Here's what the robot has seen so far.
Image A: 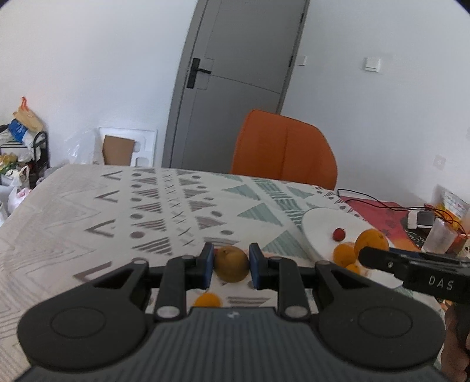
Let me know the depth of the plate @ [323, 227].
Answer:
Depth: 354 mm.
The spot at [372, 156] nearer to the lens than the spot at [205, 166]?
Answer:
Yep.
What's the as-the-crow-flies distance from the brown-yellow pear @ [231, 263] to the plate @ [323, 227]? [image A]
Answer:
Straight line: 279 mm.
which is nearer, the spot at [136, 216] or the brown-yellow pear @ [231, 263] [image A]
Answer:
The brown-yellow pear @ [231, 263] is closer to the camera.
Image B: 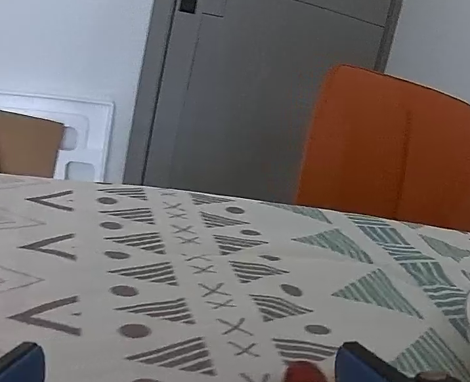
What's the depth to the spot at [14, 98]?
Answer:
The depth is 1485 mm.
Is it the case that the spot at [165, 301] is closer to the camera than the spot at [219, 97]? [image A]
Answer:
Yep.
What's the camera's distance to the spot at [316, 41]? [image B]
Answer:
Its depth is about 1666 mm.
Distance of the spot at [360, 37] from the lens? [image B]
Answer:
It's 1700 mm away.
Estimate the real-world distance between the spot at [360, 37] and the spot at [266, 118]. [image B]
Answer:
Around 471 mm.
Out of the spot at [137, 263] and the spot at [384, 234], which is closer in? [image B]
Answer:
The spot at [137, 263].
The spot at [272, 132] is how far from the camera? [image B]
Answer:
1749 mm or so.
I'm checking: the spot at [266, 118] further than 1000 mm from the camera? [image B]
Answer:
Yep.
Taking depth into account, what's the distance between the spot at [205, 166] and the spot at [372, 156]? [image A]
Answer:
It comes to 1226 mm.
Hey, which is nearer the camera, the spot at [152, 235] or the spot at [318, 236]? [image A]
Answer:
Pretty sure it's the spot at [152, 235].
